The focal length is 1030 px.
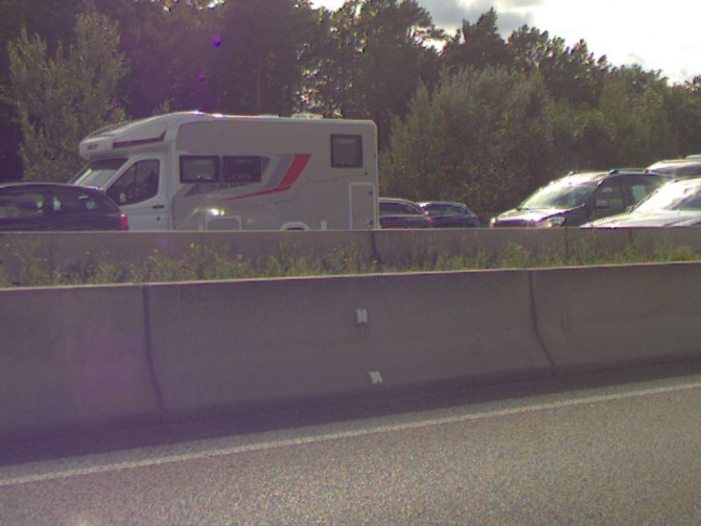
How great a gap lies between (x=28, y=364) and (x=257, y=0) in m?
61.4

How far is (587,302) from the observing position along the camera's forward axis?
909 centimetres

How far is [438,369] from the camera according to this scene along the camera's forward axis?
7762 millimetres

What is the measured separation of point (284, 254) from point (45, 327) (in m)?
2.55

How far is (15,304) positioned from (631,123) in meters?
52.0

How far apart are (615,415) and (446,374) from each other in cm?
125

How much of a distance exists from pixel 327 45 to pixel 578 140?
24700 mm

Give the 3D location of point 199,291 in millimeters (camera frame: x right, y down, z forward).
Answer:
(-988, 180, 6627)

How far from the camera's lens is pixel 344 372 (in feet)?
23.6

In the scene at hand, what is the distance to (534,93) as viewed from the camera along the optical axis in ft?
167

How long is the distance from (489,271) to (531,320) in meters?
0.56

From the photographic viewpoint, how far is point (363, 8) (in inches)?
3006

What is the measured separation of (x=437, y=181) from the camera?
47259 millimetres

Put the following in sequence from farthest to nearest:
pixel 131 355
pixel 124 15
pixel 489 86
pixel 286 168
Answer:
pixel 124 15 → pixel 489 86 → pixel 286 168 → pixel 131 355

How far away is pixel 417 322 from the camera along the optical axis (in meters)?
7.83

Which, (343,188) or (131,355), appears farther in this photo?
(343,188)

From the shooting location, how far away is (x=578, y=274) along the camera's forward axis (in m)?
9.02

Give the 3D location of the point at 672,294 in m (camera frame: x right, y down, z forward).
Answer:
(2.80, 0.24, 9.81)

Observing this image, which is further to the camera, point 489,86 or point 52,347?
point 489,86

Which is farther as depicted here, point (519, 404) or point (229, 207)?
point (229, 207)

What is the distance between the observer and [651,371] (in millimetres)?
8478

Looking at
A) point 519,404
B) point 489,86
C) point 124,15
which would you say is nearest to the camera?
point 519,404

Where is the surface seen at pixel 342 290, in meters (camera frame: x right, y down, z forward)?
(-0.08, 0.18, 7.40)
